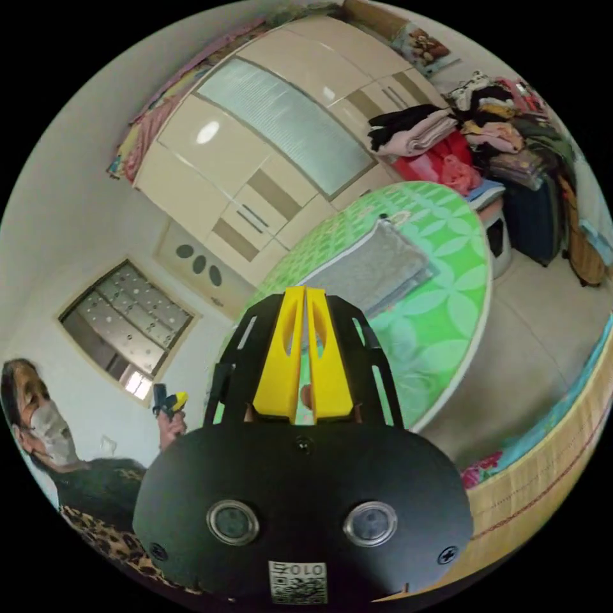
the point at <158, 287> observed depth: 208.1 cm.
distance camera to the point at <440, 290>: 18.2 cm.
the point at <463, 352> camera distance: 12.8 cm.
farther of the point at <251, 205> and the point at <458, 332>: The point at <251, 205>.
